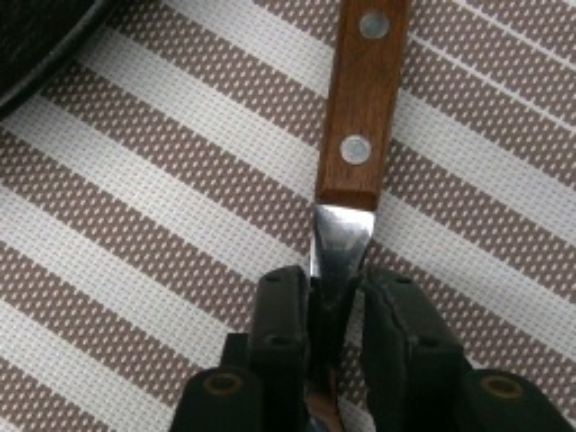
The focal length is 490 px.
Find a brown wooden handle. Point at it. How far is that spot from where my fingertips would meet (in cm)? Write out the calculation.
Where the fingertips would meet: pixel (323, 298), depth ~ 11.2 cm
Brown wooden handle: pixel (336, 185), depth ~ 8.3 cm
Forward = object depth - fingertip depth = 8.3 - 11.2 = -2.9 cm
Right of the fingertips ~ 0.0 cm
Down from the fingertips ~ -2.1 cm
Distance = sqrt(forward**2 + right**2 + down**2) = sqrt((-2.9)**2 + 0.0**2 + (-2.1)**2) = 3.6 cm
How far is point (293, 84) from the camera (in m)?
0.114
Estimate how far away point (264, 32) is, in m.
0.115
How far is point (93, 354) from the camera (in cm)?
11.3
